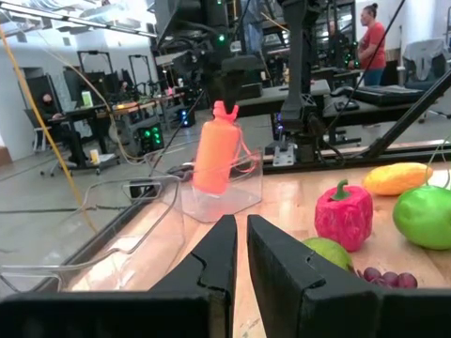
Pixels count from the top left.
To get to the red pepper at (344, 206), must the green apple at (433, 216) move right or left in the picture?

Left.

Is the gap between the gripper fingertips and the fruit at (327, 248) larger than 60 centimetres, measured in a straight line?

No.

